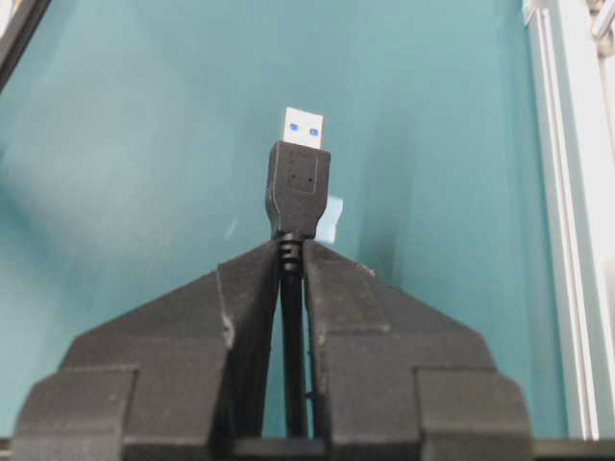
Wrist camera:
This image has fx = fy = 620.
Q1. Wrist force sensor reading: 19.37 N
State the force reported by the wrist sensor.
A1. 19.37 N

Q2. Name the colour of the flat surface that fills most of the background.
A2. The background surface is teal.

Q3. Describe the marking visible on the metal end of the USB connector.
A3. The metal end has two small square holes side by side.

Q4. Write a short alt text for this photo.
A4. Gripper fingers around a USB connector

Q5. How far is point (312, 210) from where the picture was taken? Use a full sentence.
A5. Looking through the camera, point (312, 210) is about 16.3 cm away.

